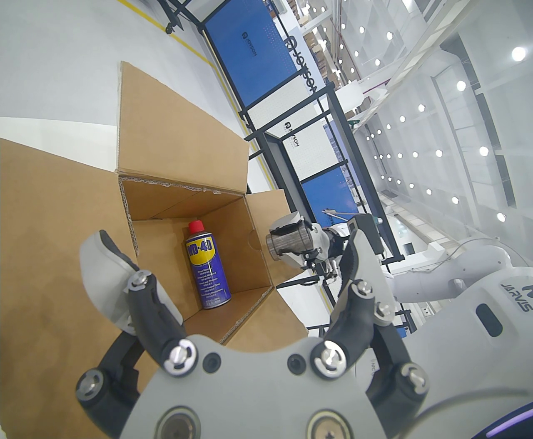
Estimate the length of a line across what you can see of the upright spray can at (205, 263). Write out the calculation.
True span ~ 6.6 cm
Edge pixels: (191, 268), (220, 259)
Span in the image = sqrt((220 - 191)**2 + (268 - 259)**2) = 30 px
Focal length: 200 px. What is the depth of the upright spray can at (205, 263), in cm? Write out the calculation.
Distance from the camera = focal length * true span / span in the image = 200 * 6.6 / 30 = 44.0 cm
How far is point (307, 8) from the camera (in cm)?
342.4
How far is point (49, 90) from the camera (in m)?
0.874
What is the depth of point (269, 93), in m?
2.806
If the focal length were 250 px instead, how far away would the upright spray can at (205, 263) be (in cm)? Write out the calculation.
Distance from the camera = focal length * true span / span in the image = 250 * 6.6 / 30 = 55.0 cm
